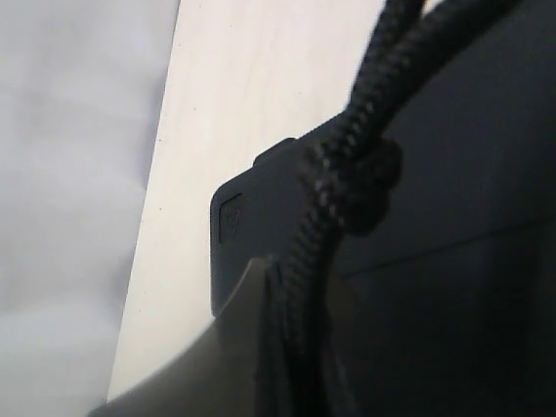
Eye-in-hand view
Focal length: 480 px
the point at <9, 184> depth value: 42.4 cm
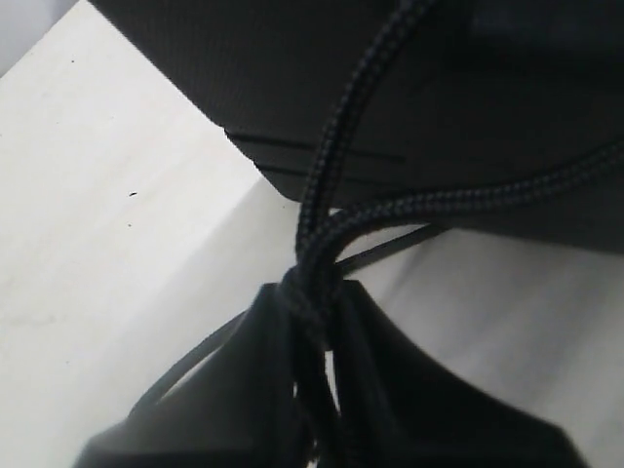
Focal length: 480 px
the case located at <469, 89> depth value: 11.6 cm
